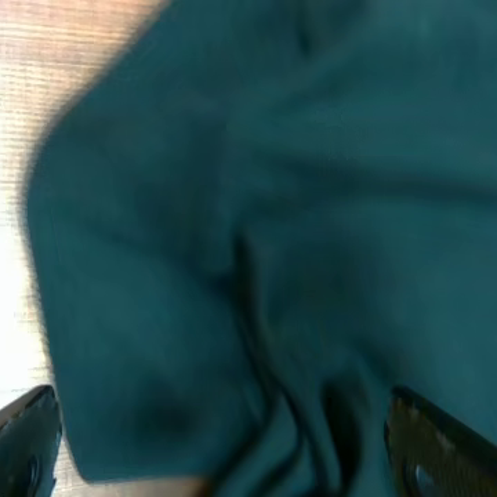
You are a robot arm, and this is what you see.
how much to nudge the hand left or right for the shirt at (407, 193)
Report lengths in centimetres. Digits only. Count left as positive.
-7.5
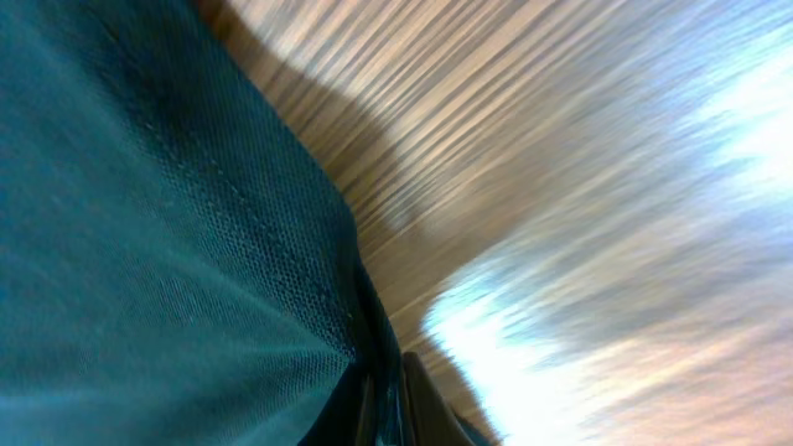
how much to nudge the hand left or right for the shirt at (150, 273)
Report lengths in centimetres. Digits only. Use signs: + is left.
+6.1
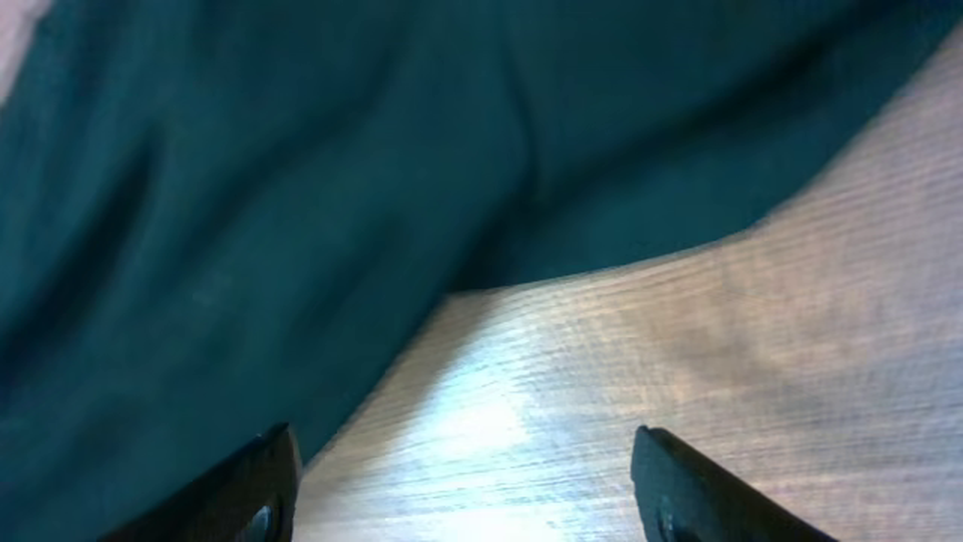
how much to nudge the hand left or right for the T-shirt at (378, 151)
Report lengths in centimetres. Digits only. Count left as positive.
+3.8
